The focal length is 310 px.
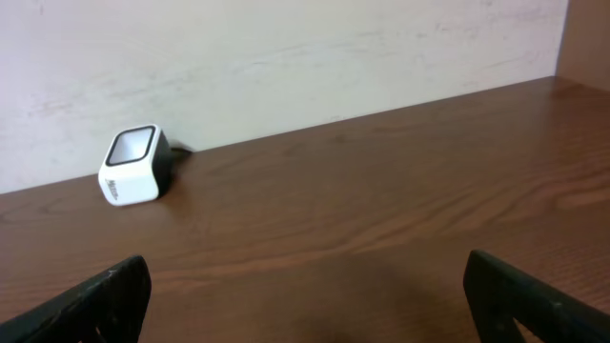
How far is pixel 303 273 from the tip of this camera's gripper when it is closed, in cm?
22.1

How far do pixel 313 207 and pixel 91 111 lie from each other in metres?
0.457

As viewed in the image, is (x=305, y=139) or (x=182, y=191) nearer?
(x=182, y=191)

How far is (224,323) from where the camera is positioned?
10.80 inches

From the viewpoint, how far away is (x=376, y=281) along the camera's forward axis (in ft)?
0.921

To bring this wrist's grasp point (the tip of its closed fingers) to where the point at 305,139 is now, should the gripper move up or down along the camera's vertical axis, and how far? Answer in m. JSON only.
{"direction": "up", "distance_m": 0.090}

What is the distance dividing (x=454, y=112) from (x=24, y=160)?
81.4cm

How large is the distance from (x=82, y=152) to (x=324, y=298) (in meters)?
0.570

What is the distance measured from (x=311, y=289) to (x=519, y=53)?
57.9 cm

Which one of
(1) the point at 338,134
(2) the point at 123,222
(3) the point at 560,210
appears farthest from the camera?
(1) the point at 338,134

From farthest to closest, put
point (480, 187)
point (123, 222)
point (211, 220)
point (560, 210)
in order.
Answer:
point (123, 222), point (211, 220), point (480, 187), point (560, 210)

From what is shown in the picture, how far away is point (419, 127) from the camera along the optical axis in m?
0.517

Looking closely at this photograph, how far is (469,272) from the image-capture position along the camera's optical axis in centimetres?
9.4

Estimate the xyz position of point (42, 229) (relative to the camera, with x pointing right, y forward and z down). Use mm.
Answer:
(-406, 478, 92)

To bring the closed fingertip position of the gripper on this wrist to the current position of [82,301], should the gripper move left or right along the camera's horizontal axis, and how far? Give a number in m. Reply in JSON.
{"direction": "left", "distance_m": 0.049}

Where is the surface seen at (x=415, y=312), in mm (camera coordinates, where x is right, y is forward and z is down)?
(91, 248, 115)

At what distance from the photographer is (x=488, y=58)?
1.848ft

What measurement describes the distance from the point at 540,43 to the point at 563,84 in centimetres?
8.5

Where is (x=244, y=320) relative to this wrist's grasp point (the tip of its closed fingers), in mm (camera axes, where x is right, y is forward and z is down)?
(-51, 178, 99)

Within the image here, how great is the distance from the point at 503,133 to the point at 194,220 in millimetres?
459

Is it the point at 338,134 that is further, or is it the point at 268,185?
the point at 338,134

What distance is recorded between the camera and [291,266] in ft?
1.038

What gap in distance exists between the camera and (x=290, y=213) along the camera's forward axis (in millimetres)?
389

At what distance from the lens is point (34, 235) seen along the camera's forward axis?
18.34 inches

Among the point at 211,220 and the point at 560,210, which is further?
the point at 211,220

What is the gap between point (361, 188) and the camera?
40.5 cm

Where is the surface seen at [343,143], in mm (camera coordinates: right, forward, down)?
(70, 523, -45)
